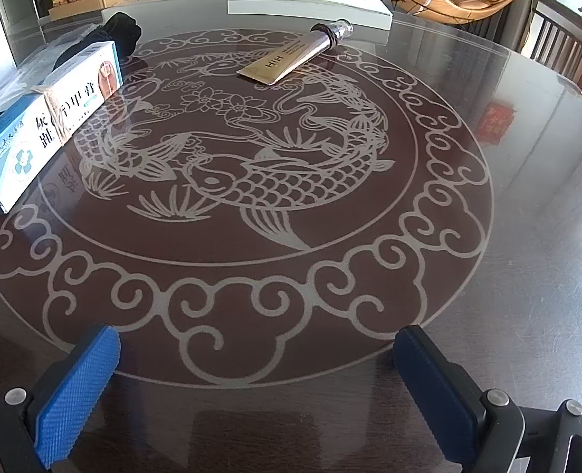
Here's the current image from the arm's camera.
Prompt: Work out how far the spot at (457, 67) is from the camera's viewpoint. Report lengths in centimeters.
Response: 30.0

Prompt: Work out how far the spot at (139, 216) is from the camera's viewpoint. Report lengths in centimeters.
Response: 14.5

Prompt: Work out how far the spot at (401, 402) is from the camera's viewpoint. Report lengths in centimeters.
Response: 10.7

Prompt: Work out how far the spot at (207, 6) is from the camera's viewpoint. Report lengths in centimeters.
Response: 36.2

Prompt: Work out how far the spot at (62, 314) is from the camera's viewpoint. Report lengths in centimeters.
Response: 11.2

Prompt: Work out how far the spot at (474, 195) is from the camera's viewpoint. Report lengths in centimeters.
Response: 17.6

